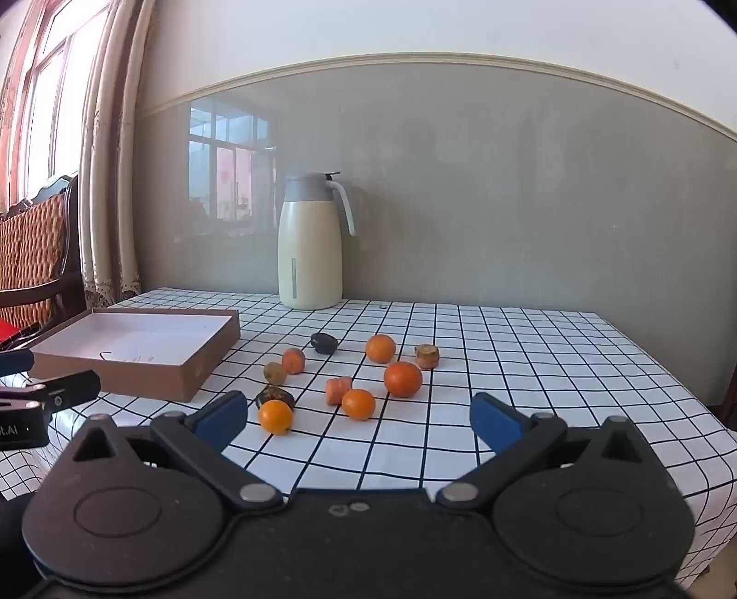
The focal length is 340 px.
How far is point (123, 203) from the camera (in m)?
0.769
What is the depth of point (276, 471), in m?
0.256
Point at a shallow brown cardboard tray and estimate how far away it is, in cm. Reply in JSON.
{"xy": [152, 379], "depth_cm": 33.2}
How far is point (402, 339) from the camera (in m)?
0.535
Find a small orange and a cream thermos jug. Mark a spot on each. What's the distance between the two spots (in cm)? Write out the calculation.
Small orange: pixel (359, 404), depth ~ 32.2 cm
Cream thermos jug: pixel (311, 250), depth ~ 64.6 cm
Gap across the image ~ 22.8 cm
Depth gap = 64.6 - 32.2 = 32.4 cm
Total distance = sqrt(gap across the image**2 + depth gap**2) = sqrt(22.8**2 + 32.4**2) = 39.6 cm
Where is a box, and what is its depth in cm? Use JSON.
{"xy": [157, 354], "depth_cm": 45.1}
